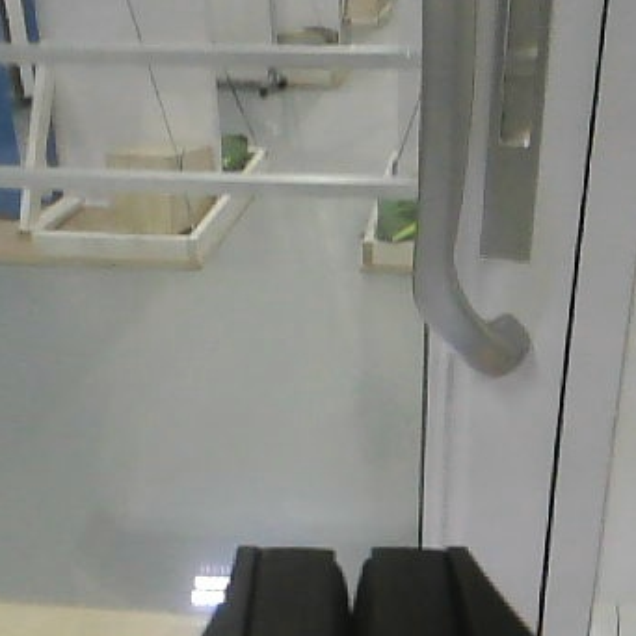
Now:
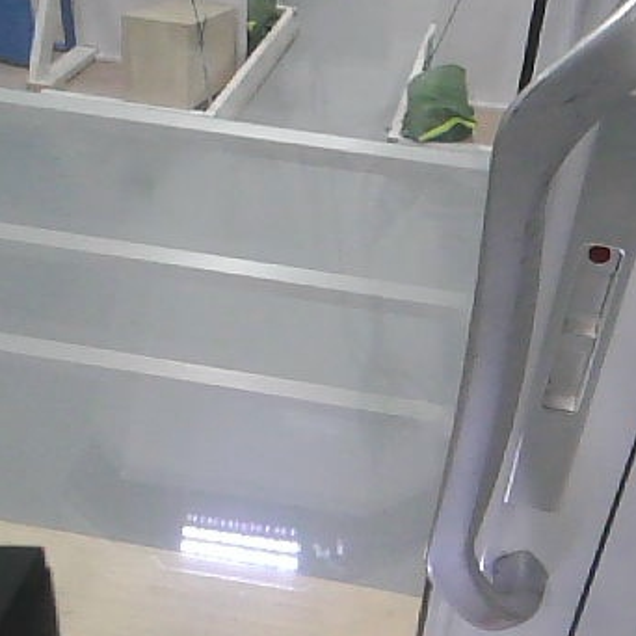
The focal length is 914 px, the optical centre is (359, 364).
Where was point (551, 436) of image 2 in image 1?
[511, 177]
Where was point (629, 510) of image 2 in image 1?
[592, 244]
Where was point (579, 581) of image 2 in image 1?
[559, 340]
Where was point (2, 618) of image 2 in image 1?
on the gripper
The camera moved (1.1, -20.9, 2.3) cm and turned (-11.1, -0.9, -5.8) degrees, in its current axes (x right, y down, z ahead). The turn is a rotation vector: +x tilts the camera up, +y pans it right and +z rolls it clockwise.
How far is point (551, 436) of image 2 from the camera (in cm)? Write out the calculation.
In image 1: (511, 177)
Lens distortion: small
With the camera's turn undone = (511, 177) rotated by (11.1, 0.9, 5.8) degrees = (564, 0)
Disparity in y = 0 − 436 = -436 px
Pixels from centre = 0 − 364 = -364 px
Depth = (focal length × move down − pixels from centre × move ahead) / disparity = (914 × (-20.9) − (-364) × 2.3) / (-436) = (-19102.6 − (-837.2)) / (-436) = -18265.4 / (-436) = 41.9 cm
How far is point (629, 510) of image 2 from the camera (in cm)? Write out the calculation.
In image 1: (592, 244)
Lens distortion: small
With the camera's turn undone = (592, 244) rotated by (11.1, 0.9, 5.8) degrees = (639, 83)
Disparity in y = 83 − 510 = -427 px
Pixels from centre = 83 − 364 = -281 px
Depth = (focal length × move down − pixels from centre × move ahead) / disparity = (914 × (-20.9) − (-281) × 2.3) / (-427) = (-19102.6 − (-646.3)) / (-427) = -18456.3 / (-427) = 43.2 cm
